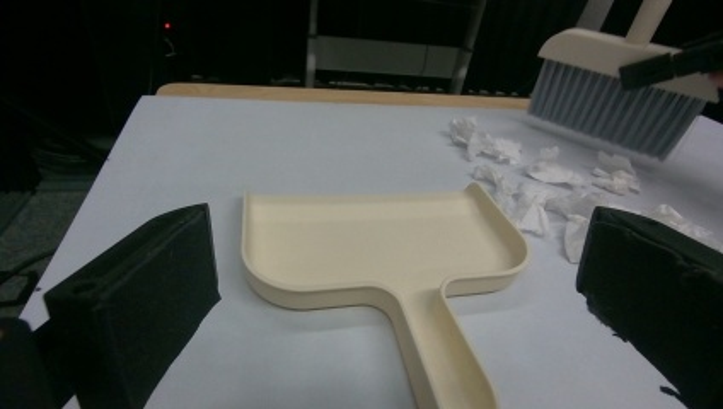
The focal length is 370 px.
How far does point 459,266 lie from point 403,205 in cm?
6.6

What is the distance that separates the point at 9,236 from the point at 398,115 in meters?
1.19

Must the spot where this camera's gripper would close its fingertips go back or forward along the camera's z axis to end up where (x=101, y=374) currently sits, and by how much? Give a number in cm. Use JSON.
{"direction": "back", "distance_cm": 5.5}

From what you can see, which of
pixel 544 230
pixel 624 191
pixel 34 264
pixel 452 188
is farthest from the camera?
pixel 34 264

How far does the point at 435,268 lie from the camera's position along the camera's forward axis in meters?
0.23

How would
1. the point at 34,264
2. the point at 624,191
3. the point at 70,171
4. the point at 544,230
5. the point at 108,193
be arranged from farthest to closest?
1. the point at 70,171
2. the point at 34,264
3. the point at 624,191
4. the point at 544,230
5. the point at 108,193

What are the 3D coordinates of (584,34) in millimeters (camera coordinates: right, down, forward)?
(222, -170, 367)

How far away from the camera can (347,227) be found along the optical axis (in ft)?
0.82

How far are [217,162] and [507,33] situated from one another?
2.39 meters

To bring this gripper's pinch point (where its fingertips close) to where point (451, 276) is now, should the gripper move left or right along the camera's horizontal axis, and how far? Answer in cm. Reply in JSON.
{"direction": "right", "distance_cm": 4.0}

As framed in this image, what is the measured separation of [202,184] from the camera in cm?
27.0

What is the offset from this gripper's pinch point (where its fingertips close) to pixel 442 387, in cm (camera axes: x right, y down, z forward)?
(2.7, 7.6, 5.5)

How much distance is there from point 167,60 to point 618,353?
172.5cm

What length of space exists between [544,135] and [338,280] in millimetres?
340

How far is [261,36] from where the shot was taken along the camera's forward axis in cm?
162.8

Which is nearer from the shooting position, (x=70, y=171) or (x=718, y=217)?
(x=718, y=217)

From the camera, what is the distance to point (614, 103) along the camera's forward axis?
375 mm

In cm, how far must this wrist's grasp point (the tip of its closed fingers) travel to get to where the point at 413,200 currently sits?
17.1

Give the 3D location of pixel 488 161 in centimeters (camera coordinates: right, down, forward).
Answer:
(12.4, -4.3, 36.0)

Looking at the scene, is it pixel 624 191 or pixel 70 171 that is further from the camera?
pixel 70 171

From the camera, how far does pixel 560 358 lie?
7.50 inches

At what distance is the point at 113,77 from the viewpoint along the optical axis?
48.35 inches

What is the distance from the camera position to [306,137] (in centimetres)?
35.0

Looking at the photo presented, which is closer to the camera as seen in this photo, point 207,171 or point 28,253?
point 207,171

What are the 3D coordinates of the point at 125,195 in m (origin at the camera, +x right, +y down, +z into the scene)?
(-0.161, -0.007, 0.250)

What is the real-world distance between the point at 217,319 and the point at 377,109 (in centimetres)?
30.9

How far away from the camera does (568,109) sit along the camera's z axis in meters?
0.40
